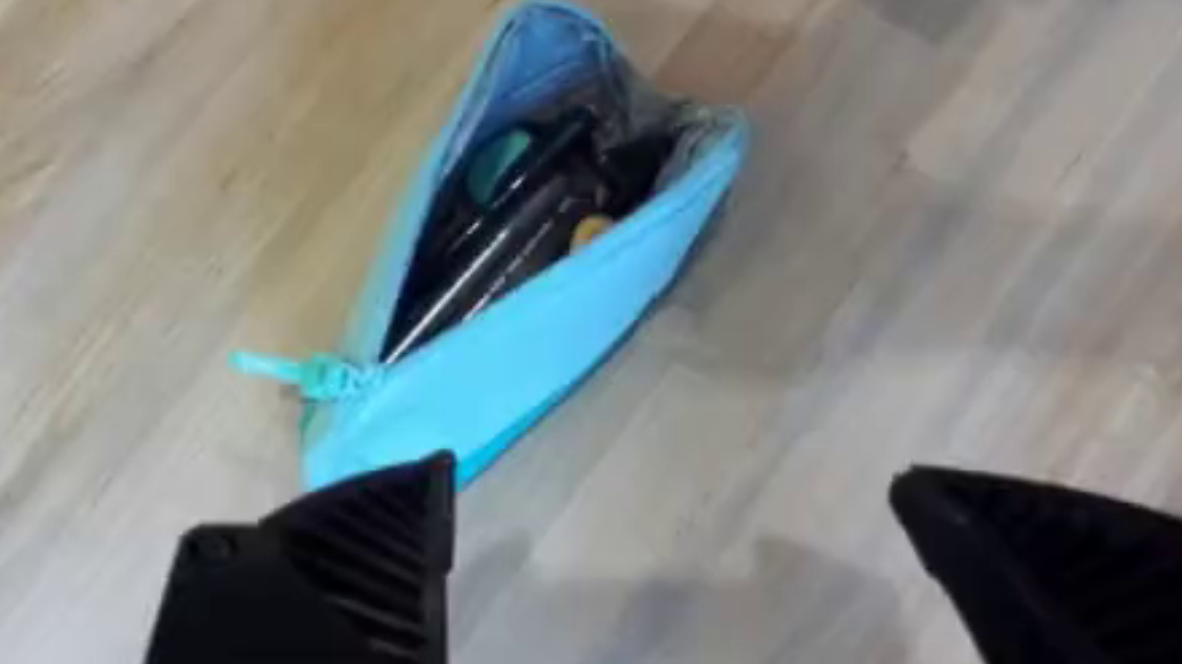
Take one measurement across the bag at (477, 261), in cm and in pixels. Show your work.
Real size ≈ 10.8 cm
Endpoints: (404, 203), (599, 358)
Apparent size = √((599 − 404)² + (358 − 203)²) = 249 px
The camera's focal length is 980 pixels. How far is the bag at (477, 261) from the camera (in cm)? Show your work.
Distance from the camera = focal length × real size ÷ apparent size = 980 × 10.8 ÷ 249 = 42.5 cm
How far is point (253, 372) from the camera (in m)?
0.477
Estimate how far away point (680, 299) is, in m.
0.457
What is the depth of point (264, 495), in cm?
46.3
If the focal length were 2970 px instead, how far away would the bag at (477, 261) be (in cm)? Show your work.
Distance from the camera = focal length × real size ÷ apparent size = 2970 × 10.8 ÷ 249 = 128.8 cm
